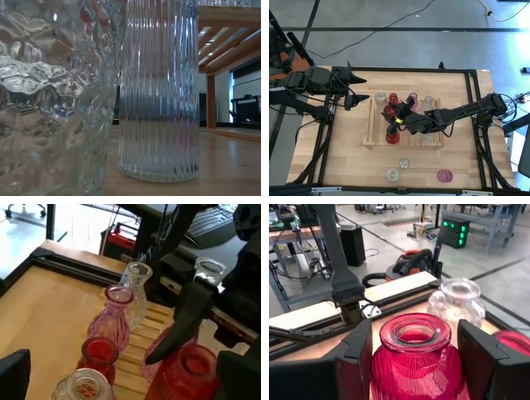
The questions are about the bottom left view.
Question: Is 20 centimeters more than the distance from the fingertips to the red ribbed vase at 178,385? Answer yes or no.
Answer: yes

